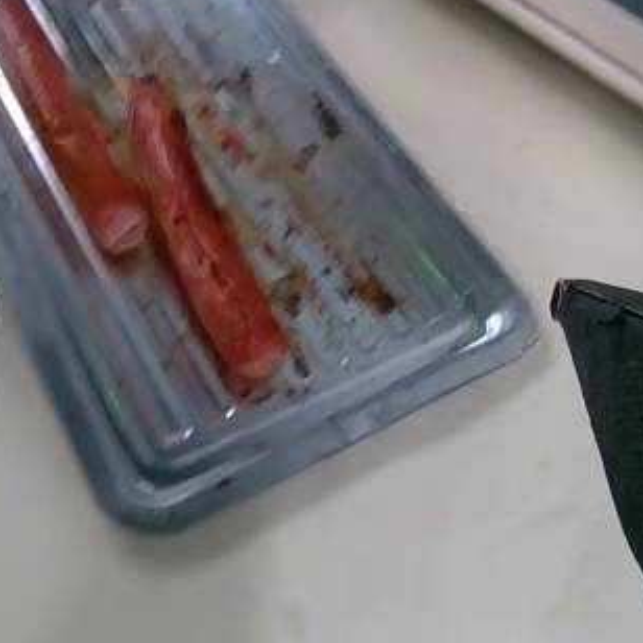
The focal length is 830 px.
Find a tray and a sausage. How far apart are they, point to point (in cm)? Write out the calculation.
Tray: pixel (395, 307), depth ≈ 26.7 cm
Sausage: pixel (109, 201), depth ≈ 26.8 cm
Difference across the image ≈ 9.9 cm
Depth difference = 26.8 - 26.7 = 0.1 cm
Straight-line distance = √(difference across the image² + depth difference²) = √(9.9² + 0.1²) = 9.9 cm
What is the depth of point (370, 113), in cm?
32.6
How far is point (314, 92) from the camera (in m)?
0.334
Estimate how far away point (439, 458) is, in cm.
23.4
